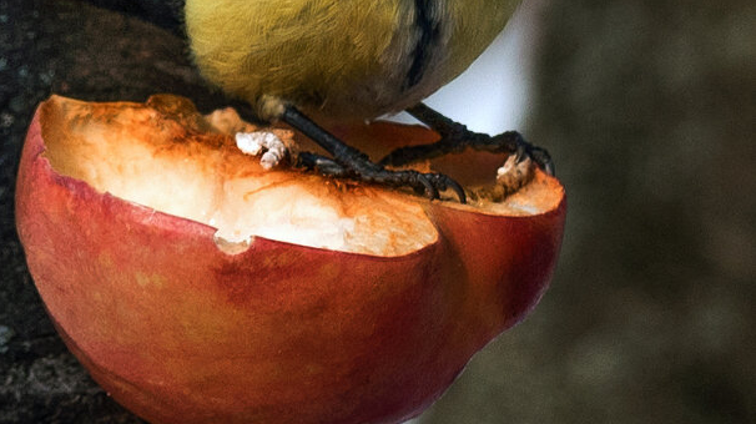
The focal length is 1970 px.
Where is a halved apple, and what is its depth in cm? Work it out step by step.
Pixel: (267, 272)
Endpoints: (20, 235), (525, 309)
Apparent size = √((525 - 20)² + (309 - 235)²) = 510 px
Actual size ≈ 6.2 cm
Depth = focal length · actual size / apparent size = 1970 · 6.2 / 510 = 23.9 cm
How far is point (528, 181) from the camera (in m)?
0.26
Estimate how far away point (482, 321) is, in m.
0.25
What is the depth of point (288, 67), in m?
0.30
